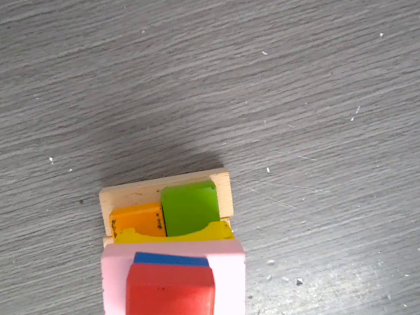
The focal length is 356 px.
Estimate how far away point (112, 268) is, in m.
0.146
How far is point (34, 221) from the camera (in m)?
0.218
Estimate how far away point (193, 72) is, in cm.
20.3
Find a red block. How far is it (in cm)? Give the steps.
Location: (170, 296)
Edges: (126, 291), (215, 291)
Span in pixels = 215 - 126 = 89 px
Real span: about 2.9 cm
Depth = focal length * real span / span in pixels = 356 * 2.9 / 89 = 11.6 cm
